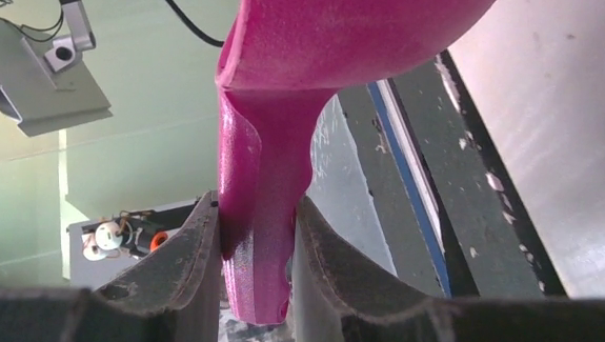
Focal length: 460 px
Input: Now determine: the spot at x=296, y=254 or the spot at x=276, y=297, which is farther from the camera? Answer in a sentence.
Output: The spot at x=276, y=297 is further away.
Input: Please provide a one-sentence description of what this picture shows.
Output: A gripper with two dark fingers holds a magenta plastic object resembling a scoop by its handle, with worn grey surfaces, a pale wall and some equipment behind it.
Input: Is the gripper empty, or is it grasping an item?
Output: Grasping an item
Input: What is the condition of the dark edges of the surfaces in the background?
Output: Worn and chipped
